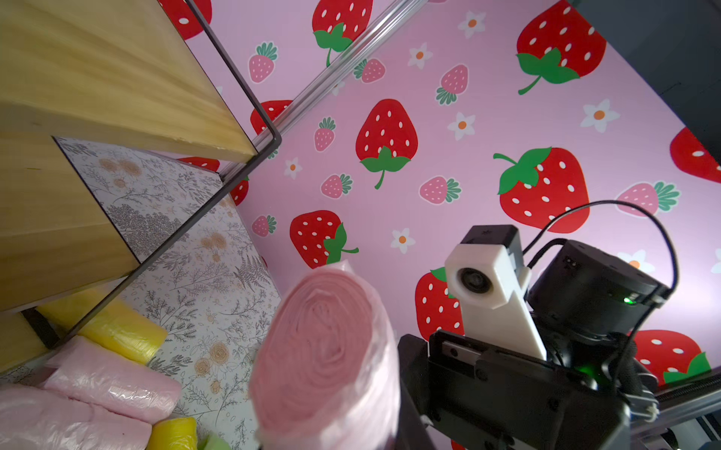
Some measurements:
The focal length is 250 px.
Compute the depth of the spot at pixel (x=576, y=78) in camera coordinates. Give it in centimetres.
Estimated at 53.7cm.
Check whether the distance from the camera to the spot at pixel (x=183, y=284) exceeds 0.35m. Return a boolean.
True
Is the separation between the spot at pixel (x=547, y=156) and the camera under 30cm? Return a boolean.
False
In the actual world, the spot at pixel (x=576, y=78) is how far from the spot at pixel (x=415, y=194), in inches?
~15.7in
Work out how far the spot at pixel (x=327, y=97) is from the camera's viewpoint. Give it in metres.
It's 0.719m away.
